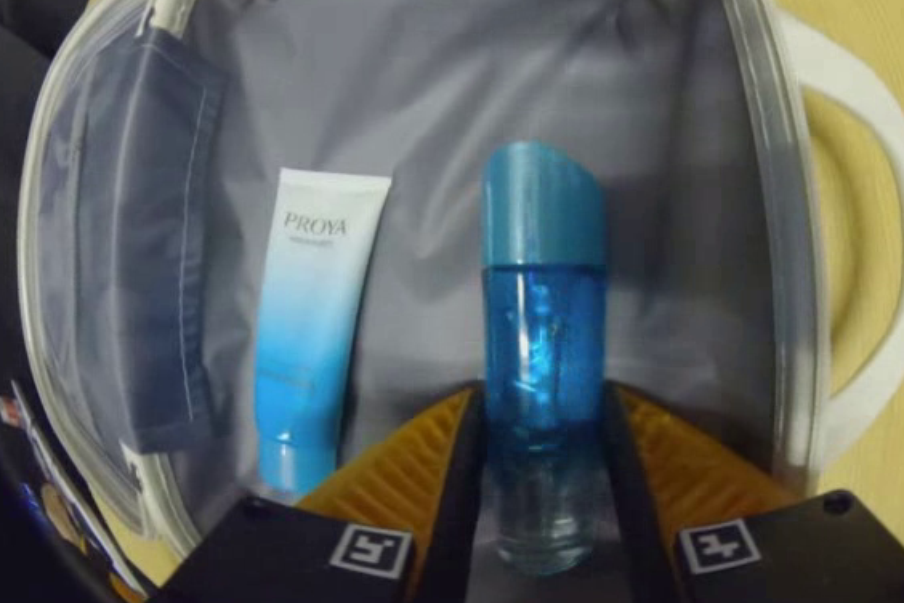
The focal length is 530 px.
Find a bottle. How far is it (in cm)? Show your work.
Position in the image: (542, 352)
Endpoints: (485, 360), (604, 357)
Size in the image = √((604 − 485)² + (360 − 357)²) = 119 px
Physical size ≈ 3.4 cm
Distance = focal length × physical size / size in the image = 530 × 3.4 / 119 = 15.1 cm
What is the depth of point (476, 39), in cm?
19.2
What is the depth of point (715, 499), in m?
0.089
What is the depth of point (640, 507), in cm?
9.0
